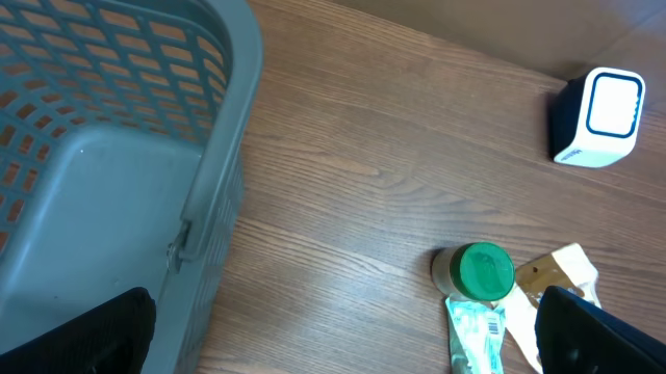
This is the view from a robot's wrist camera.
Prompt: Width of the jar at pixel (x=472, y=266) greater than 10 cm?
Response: no

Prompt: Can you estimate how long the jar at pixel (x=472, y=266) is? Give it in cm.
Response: 9.6 cm

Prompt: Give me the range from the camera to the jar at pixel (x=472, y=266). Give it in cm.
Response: 37.6 cm

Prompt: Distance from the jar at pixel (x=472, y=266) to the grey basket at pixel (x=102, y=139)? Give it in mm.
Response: 472 mm

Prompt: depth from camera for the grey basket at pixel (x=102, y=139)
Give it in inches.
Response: 16.6 in

